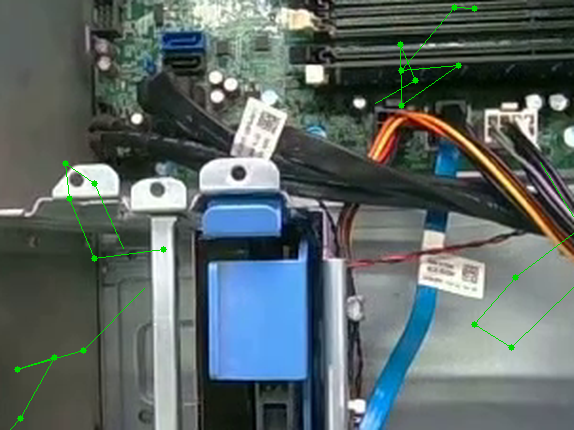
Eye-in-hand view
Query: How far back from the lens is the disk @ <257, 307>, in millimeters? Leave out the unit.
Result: 165
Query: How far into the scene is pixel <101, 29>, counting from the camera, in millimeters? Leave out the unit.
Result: 307
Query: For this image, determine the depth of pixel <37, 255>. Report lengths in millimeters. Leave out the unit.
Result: 247
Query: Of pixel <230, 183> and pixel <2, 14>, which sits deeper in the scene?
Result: pixel <2, 14>
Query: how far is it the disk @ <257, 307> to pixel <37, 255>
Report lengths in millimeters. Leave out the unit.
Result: 113
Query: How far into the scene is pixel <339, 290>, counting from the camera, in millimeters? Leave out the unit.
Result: 176
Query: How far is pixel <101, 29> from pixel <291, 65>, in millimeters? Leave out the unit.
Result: 80
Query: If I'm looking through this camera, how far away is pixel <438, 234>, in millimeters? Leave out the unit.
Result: 263
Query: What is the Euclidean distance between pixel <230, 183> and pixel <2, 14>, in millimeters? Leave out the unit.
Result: 97
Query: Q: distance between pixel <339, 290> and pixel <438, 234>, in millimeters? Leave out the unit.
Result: 97
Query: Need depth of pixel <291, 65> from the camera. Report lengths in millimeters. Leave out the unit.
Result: 293
